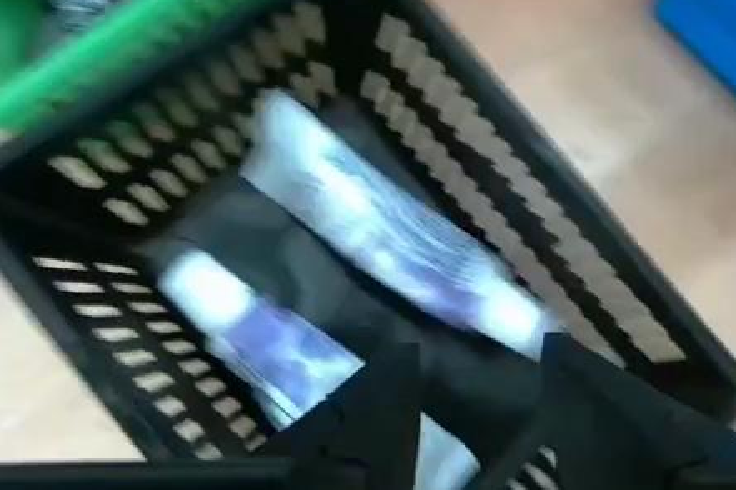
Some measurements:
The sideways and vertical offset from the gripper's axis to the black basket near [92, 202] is 0.097m to the left and 0.022m up.
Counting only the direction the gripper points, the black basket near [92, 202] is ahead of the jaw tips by 0.038m.
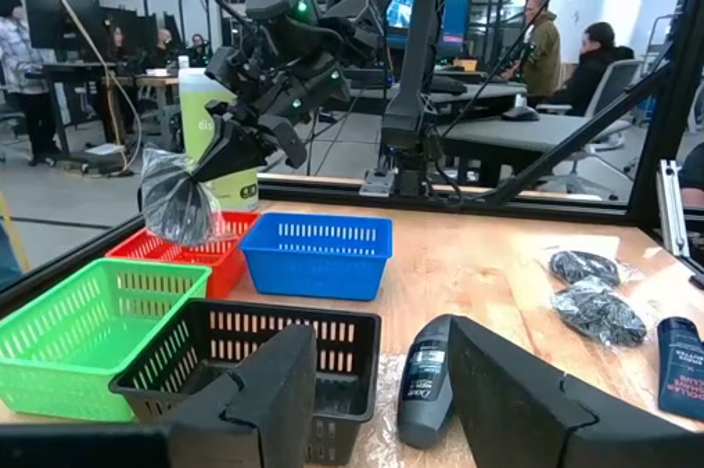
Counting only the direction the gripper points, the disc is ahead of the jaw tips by 0.345m.
